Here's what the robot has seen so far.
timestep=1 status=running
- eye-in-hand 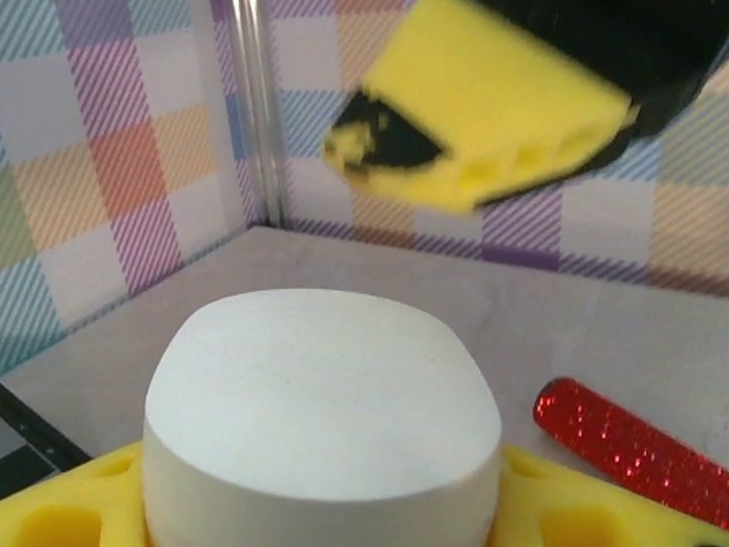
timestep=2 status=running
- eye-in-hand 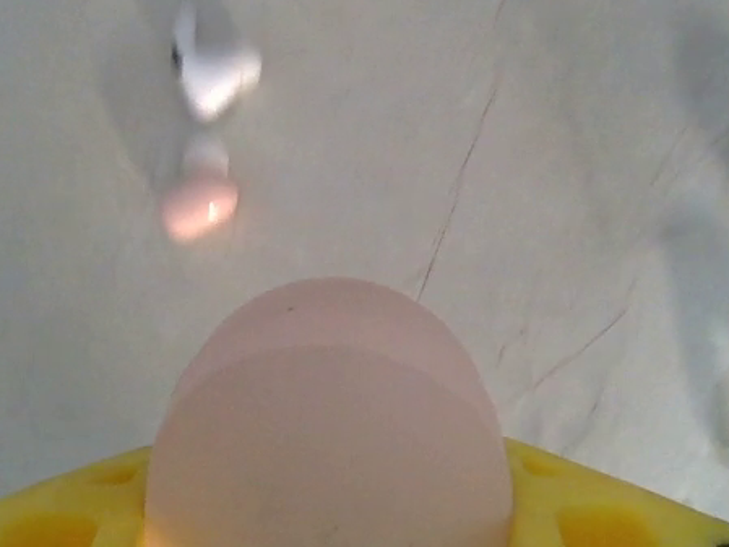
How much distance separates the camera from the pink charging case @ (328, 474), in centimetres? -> 6.5 cm
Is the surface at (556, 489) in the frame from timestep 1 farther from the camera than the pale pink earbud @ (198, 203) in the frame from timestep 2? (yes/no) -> no
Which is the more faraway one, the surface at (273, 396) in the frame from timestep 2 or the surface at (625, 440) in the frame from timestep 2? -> the surface at (625, 440) in the frame from timestep 2
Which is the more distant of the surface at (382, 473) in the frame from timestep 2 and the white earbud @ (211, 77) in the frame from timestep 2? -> the white earbud @ (211, 77) in the frame from timestep 2
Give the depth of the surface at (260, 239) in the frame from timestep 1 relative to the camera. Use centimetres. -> 78.3 cm
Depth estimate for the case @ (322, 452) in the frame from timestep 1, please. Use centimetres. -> 5.7 cm
